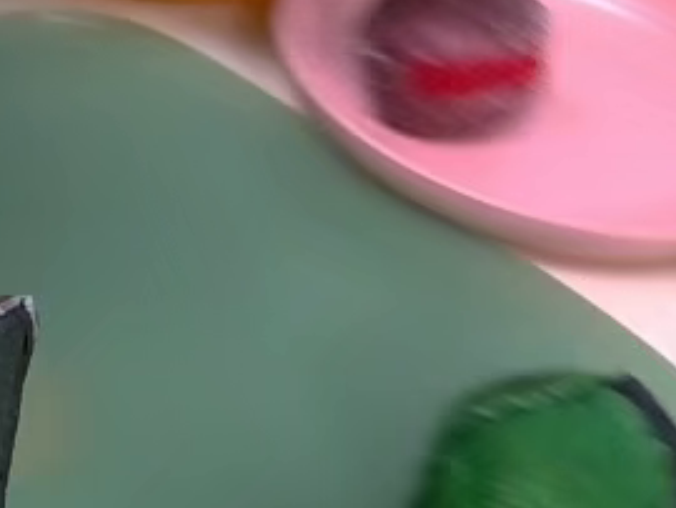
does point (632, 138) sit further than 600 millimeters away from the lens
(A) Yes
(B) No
(B)
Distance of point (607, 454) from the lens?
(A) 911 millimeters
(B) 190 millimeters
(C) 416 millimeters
(B)
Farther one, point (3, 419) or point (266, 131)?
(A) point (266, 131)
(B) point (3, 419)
(A)
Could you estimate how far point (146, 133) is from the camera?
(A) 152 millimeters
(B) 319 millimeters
(B)
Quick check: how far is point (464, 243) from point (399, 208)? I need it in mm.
23 millimeters.
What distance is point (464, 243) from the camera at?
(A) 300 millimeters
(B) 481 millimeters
(A)
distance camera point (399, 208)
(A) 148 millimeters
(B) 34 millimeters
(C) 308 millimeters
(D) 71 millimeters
(C)
